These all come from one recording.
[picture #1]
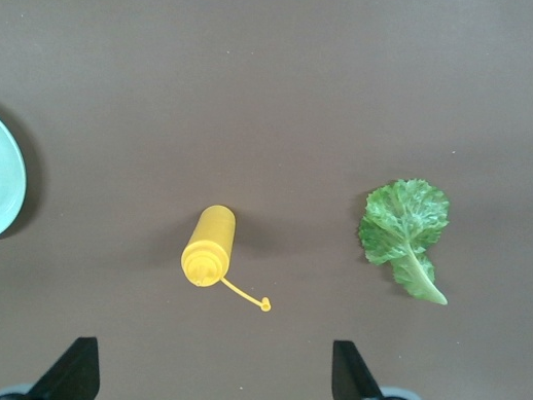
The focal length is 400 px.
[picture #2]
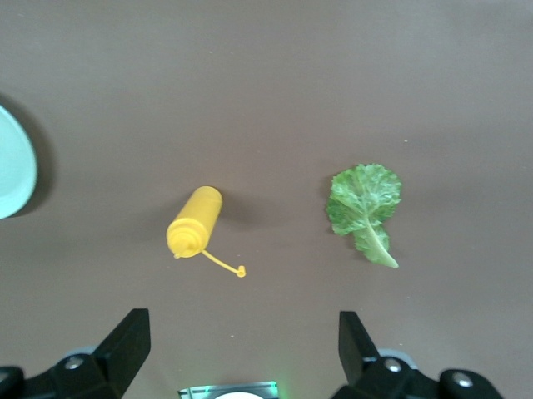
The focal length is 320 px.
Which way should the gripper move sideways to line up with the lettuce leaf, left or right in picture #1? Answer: right
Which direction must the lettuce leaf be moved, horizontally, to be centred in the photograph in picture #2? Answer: left
